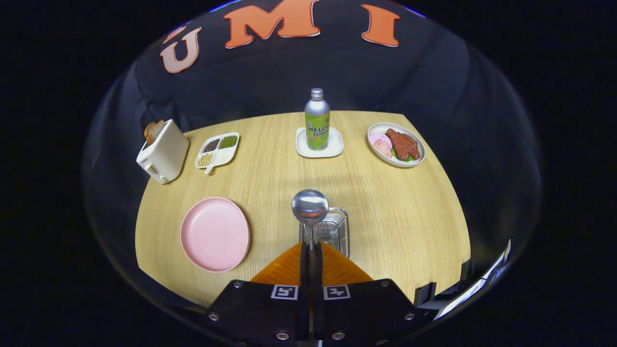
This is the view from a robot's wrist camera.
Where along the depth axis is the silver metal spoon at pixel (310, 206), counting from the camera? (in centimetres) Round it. Approximately 16 cm.
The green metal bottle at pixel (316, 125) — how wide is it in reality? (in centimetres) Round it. I'd put it at 6 cm.
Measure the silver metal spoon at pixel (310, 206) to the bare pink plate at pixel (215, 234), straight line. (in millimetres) That's roughly 292 mm.
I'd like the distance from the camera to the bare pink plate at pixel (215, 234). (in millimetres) The bare pink plate at pixel (215, 234) sits about 299 mm away.
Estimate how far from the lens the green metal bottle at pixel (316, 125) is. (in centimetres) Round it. The depth is 35 cm.
